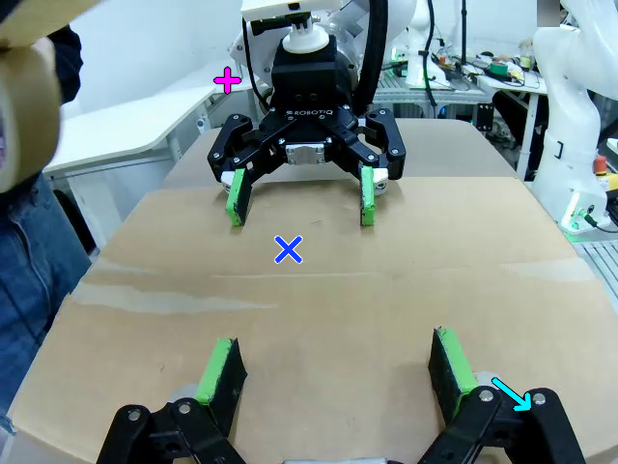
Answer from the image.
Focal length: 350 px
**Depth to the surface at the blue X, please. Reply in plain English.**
The depth is 223 mm.

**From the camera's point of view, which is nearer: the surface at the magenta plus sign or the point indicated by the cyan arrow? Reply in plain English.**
The point indicated by the cyan arrow is closest.

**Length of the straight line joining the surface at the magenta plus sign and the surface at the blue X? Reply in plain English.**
I get 1651 mm.

